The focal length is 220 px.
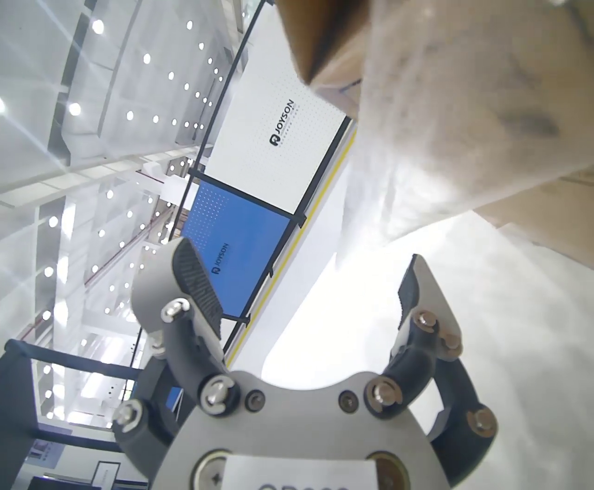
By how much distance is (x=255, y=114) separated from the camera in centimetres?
185.5

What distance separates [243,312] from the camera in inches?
107.86

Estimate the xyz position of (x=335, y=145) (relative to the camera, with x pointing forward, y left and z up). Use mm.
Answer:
(2133, -316, 958)

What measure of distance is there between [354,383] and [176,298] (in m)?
0.071

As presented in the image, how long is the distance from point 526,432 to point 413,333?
10.6 cm

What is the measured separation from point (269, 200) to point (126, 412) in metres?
2.237

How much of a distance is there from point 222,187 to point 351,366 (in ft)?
6.865

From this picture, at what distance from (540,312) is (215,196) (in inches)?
87.91

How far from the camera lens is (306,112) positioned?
6.338 ft

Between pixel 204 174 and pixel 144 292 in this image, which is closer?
pixel 144 292

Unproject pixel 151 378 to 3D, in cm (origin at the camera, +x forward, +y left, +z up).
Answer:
(7.5, 5.4, -4.8)

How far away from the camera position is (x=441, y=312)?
0.090 metres

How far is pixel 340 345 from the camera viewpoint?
25.6cm

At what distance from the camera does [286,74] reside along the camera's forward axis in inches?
69.47

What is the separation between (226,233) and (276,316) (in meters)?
0.971

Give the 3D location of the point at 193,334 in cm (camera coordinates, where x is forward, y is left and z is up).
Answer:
(7.6, 3.8, -3.1)

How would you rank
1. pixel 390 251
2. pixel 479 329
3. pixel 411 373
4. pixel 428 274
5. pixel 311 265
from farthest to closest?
pixel 311 265, pixel 390 251, pixel 479 329, pixel 428 274, pixel 411 373

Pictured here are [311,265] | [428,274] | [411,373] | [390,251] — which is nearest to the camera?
[411,373]

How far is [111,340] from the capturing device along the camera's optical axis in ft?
12.780

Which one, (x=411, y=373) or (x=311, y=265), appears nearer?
(x=411, y=373)

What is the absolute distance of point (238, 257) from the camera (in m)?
2.405

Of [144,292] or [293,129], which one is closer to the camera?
[144,292]

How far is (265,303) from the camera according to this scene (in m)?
2.410
